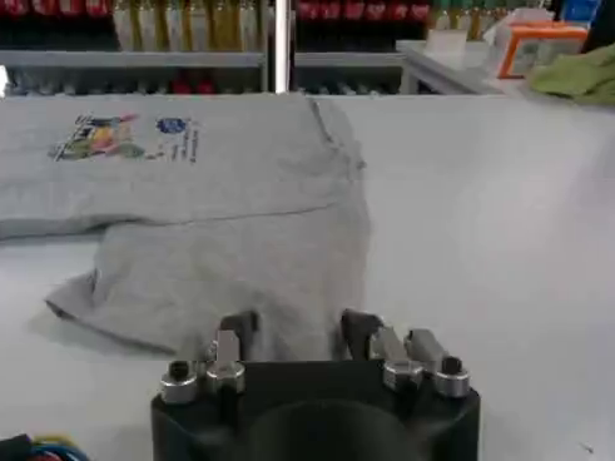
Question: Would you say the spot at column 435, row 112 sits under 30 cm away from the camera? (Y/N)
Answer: N

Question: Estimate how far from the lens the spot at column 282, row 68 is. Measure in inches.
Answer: Around 48 in

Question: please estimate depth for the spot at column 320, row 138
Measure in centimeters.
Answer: Around 47 cm

